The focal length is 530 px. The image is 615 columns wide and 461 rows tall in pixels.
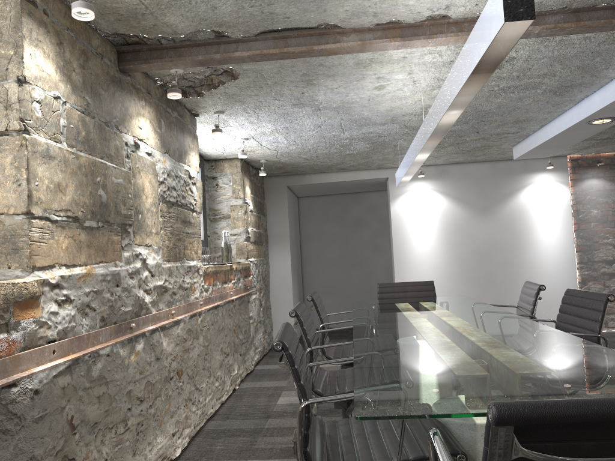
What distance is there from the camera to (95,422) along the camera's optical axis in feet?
6.90

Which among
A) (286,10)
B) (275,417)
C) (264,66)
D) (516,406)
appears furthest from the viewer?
(275,417)

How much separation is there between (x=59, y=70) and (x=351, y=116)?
2458mm

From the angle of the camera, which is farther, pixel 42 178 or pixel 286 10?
pixel 286 10

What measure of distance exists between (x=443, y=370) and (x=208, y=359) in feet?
7.82

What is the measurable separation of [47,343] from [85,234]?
1.62 feet

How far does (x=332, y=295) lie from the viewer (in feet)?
26.4

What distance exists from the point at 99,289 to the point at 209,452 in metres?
1.38

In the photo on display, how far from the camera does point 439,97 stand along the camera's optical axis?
2192mm

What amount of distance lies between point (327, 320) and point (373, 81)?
5.42ft

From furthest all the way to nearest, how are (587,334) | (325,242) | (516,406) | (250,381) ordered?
(325,242)
(250,381)
(587,334)
(516,406)

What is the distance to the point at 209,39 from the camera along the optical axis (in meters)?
2.55

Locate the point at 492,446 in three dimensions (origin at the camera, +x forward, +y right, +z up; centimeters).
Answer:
(91, 31, -37)

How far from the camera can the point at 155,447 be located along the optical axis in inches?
105

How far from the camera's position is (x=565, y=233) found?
6483 millimetres

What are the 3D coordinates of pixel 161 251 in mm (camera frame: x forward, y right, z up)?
(2990, -818, -116)

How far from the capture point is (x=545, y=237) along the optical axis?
6500 mm

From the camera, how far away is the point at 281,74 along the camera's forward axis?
3060 mm

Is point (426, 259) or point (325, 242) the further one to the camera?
point (325, 242)

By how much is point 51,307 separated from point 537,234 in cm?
596

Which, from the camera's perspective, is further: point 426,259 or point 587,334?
point 426,259

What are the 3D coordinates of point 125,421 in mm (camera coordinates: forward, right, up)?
(2391, -816, -859)

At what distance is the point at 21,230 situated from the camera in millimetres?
1771
